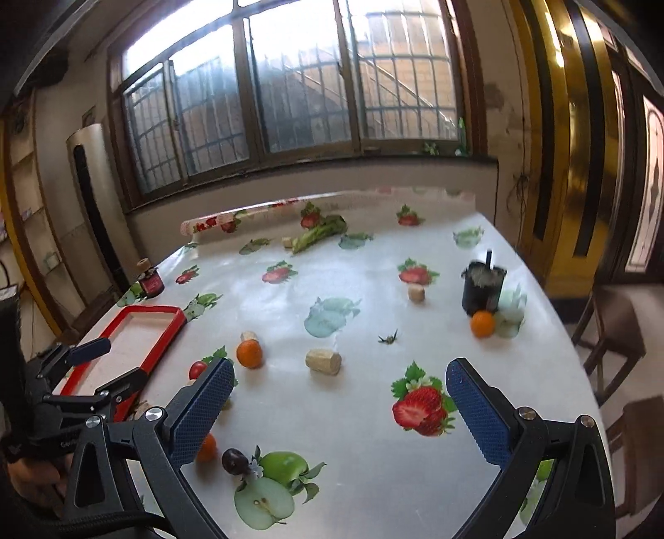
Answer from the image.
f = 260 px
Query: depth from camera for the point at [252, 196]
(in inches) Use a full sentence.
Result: The depth of the point at [252, 196] is 57.1 inches.
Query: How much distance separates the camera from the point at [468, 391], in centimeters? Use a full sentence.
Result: Looking through the camera, the point at [468, 391] is about 8.5 centimeters away.
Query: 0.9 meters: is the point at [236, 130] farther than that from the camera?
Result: Yes.
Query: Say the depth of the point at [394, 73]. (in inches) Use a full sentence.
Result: In this image, the depth of the point at [394, 73] is roughly 43.1 inches.
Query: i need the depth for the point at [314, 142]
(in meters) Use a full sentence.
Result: The point at [314, 142] sits 1.425 meters from the camera.
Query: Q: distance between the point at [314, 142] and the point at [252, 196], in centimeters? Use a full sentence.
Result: The point at [252, 196] lies at a distance from the point at [314, 142] of about 51.6 centimeters.
